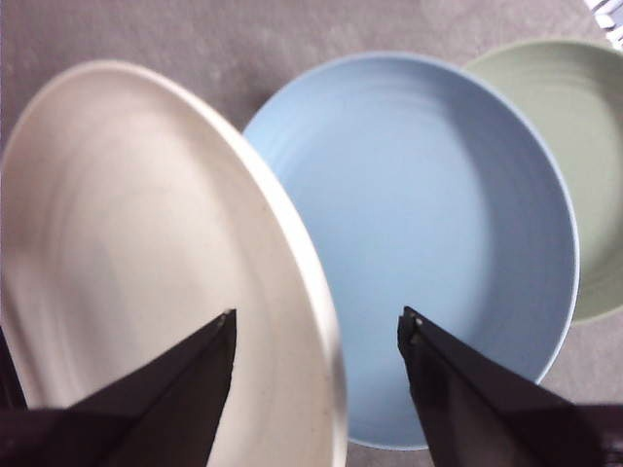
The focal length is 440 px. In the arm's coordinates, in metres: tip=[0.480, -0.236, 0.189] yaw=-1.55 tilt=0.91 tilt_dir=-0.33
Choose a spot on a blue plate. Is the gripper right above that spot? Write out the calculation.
Blue plate: pixel (419, 234)
Where the gripper would land: (318, 323)
Error right in the picture ~ 0.079 m
Error up in the picture ~ 0.070 m
Picture right, in the arm's axes = (cos(yaw), sin(yaw)) = (cos(-1.55), sin(-1.55)) = (0.021, -1.000)
Picture up, in the arm's axes = (-sin(yaw), cos(yaw)) = (1.000, 0.021)
Move = error right * picture right + error up * picture up = 0.079 * (0.021, -1.000) + 0.070 * (1.000, 0.021) = (0.072, -0.078) m
Goal = tip + move = (0.480, -0.236) + (0.072, -0.078) = (0.552, -0.314) m
Length of the move = sqrt(0.072**2 + (-0.078)**2) = 0.106 m
Lined up (within 0.02 m)? 0.106 >= 0.02, so no
